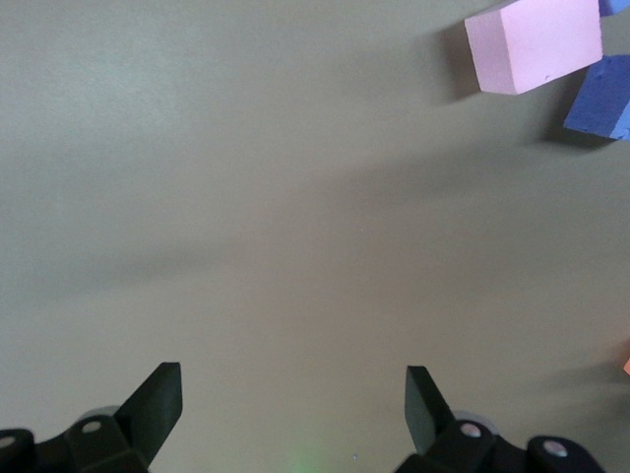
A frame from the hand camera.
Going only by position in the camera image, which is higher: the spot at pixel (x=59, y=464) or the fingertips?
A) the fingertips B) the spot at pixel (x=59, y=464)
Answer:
A
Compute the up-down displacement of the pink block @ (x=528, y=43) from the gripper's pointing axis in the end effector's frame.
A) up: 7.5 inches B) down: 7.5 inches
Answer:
A
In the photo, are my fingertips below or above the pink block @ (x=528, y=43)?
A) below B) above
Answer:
A
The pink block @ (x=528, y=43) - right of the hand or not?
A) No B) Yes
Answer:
B
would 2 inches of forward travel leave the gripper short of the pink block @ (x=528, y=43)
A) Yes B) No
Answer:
A
